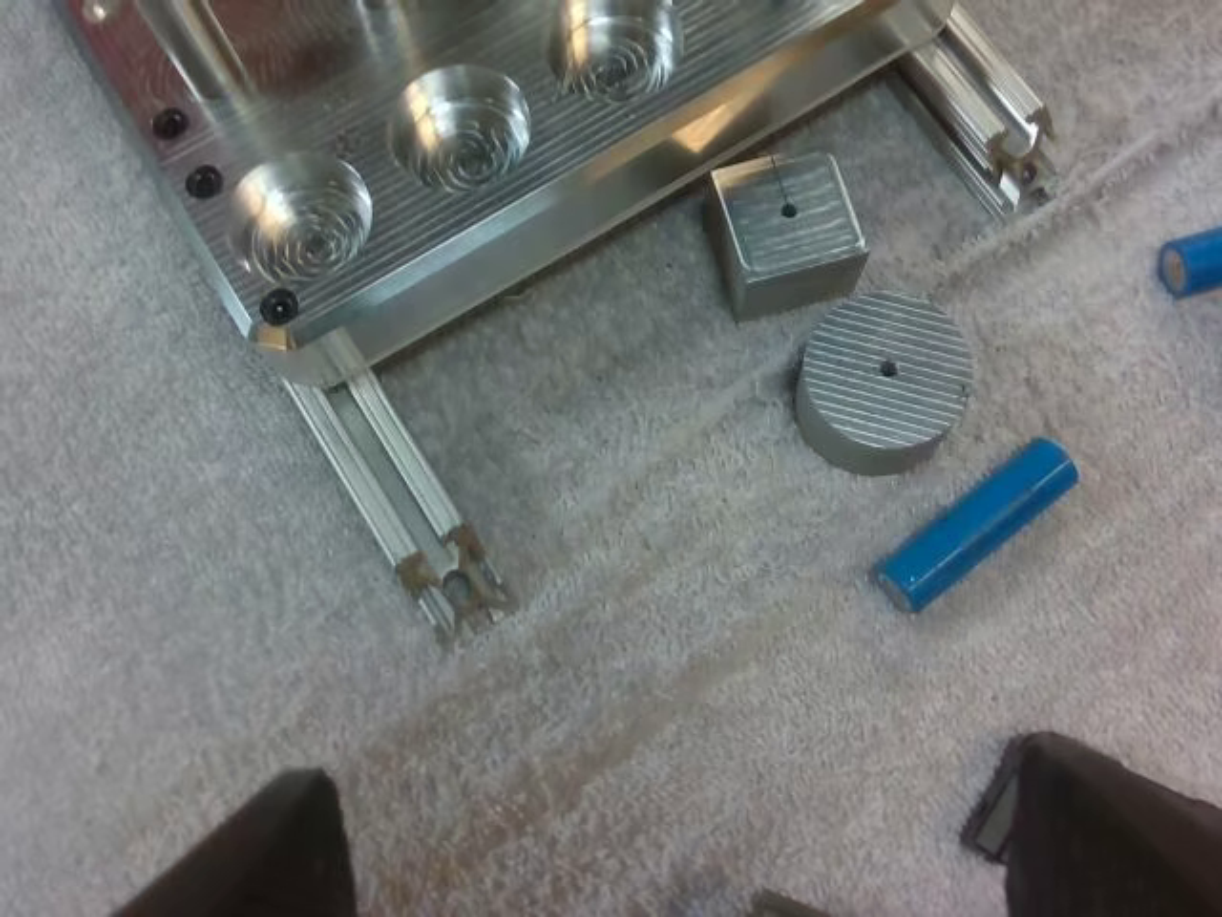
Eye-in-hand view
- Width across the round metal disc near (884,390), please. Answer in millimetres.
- 50 millimetres
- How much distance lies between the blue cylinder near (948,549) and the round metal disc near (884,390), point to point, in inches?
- 2.0 inches
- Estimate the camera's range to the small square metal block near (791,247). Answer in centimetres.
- 35.3 centimetres
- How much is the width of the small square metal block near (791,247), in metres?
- 0.045 metres
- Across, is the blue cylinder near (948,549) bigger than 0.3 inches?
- Yep
